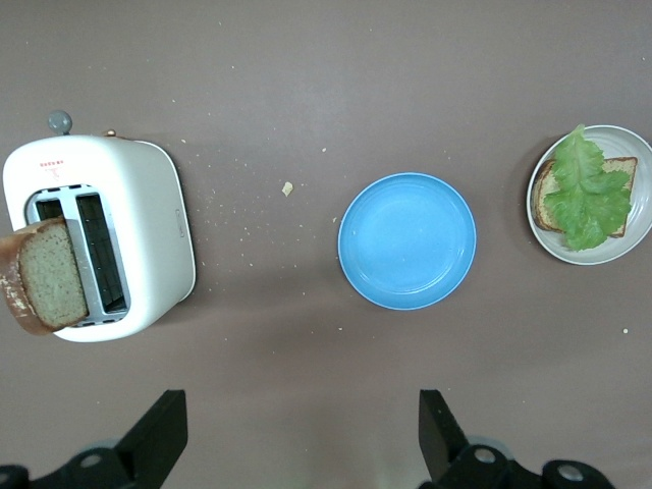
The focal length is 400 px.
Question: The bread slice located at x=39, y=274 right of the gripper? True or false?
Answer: false

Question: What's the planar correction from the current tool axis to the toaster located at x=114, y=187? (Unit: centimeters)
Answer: 21.0 centimeters left, then 10.3 centimeters up

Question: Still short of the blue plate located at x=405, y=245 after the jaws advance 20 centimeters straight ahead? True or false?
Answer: true

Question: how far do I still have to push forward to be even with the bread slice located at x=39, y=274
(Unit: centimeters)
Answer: 20.4 centimeters

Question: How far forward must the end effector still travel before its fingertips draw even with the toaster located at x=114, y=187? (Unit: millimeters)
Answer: 248 millimeters

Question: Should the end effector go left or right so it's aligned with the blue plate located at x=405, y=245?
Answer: right

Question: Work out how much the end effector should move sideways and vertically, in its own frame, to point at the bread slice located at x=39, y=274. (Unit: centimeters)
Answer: 26.1 centimeters left, then 2.0 centimeters up

